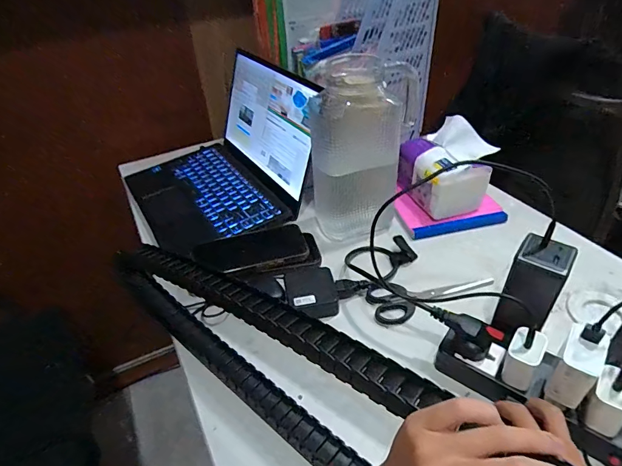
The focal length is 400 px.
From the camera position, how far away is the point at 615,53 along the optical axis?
84.3 cm

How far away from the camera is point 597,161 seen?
0.905 metres

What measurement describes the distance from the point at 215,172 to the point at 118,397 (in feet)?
3.131

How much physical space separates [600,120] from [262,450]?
96.3 centimetres

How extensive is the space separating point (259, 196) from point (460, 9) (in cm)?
74.7

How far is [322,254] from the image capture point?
2.007 feet

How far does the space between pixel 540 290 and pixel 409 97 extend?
0.327 m

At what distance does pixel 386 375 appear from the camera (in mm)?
422

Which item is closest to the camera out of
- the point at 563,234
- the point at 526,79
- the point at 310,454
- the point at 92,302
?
the point at 310,454

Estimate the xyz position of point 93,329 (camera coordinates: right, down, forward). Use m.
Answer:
(-0.658, 0.292, 1.209)

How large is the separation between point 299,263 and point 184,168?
38.8 cm

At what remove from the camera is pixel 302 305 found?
0.505 metres

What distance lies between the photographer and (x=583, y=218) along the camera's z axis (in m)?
0.947

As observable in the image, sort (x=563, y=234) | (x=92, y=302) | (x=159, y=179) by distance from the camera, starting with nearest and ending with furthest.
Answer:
1. (x=563, y=234)
2. (x=159, y=179)
3. (x=92, y=302)

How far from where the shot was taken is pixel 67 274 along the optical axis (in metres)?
1.067

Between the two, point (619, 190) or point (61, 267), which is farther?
point (61, 267)

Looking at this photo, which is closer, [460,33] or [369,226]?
[369,226]

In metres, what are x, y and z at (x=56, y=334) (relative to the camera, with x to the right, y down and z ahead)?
(-0.709, 0.281, 1.110)

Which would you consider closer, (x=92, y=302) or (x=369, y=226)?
(x=369, y=226)

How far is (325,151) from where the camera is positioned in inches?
23.52

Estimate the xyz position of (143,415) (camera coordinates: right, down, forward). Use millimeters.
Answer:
(-515, 560, 1224)

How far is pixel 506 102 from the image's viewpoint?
1.011m

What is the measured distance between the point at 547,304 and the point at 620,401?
0.330ft
